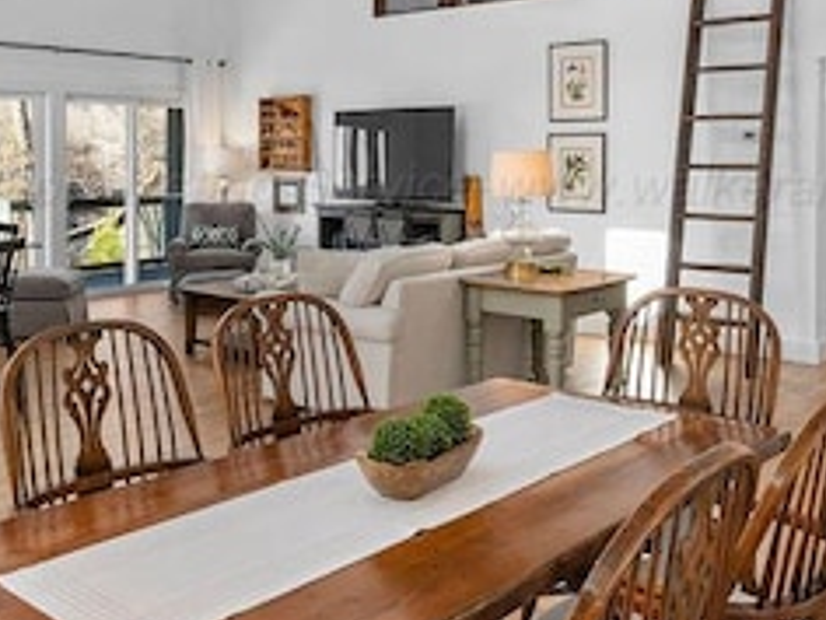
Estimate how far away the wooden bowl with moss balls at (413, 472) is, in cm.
177.7
